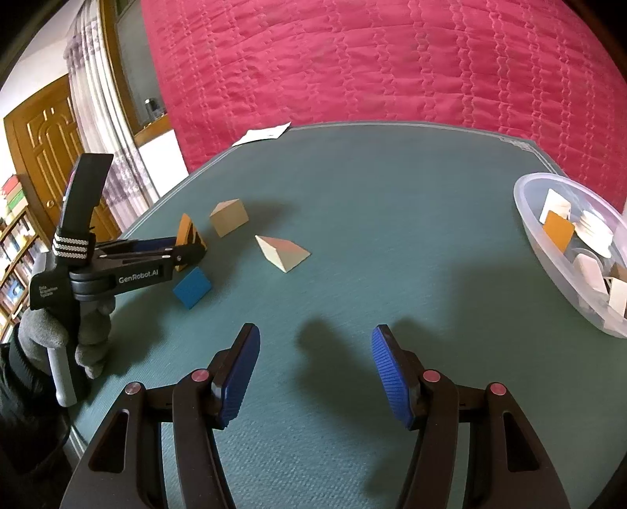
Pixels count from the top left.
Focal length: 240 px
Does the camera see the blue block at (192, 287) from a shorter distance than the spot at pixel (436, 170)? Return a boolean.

True

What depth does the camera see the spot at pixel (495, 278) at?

14.3 centimetres.

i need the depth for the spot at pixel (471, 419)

5.8 centimetres.

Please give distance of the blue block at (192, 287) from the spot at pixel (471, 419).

20.3 centimetres.

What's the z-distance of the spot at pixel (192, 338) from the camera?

16.2 centimetres.

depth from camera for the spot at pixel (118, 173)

142.2 centimetres.

